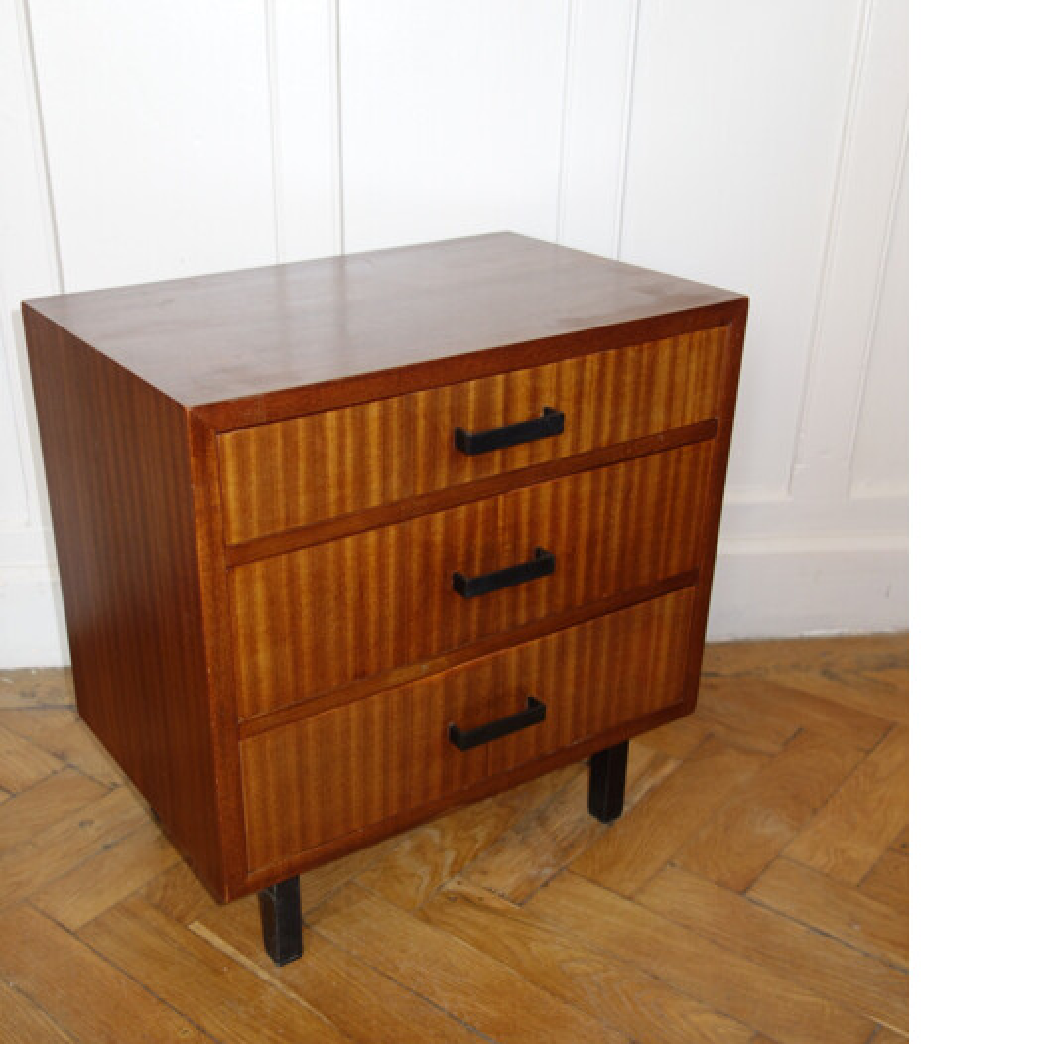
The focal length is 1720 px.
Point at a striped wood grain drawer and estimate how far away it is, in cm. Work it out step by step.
Pixel: (475, 409)
Edge pixels: (221, 493), (721, 366)
Size in the image = sqrt((721 - 221)^2 + (493 - 366)^2) = 516 px
Physical size ≈ 42.4 cm
Distance from the camera = focal length * physical size / size in the image = 1720 * 42.4 / 516 = 141.3 cm
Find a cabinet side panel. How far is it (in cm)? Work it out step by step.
Pixel: (131, 578)
Edge pixels: (36, 312), (219, 896)
Size in the image = sqrt((219 - 36)^2 + (896 - 312)^2) = 612 px
Physical size ≈ 53.4 cm
Distance from the camera = focal length * physical size / size in the image = 1720 * 53.4 / 612 = 150.1 cm
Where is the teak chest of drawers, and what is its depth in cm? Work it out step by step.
Pixel: (382, 532)
Edge pixels: (72, 657), (733, 395)
Size in the image = sqrt((733 - 72)^2 + (657 - 395)^2) = 711 px
Physical size ≈ 61.4 cm
Distance from the camera = focal length * physical size / size in the image = 1720 * 61.4 / 711 = 148.5 cm
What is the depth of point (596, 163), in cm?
188.2
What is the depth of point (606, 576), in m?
1.58
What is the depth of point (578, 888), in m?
1.71
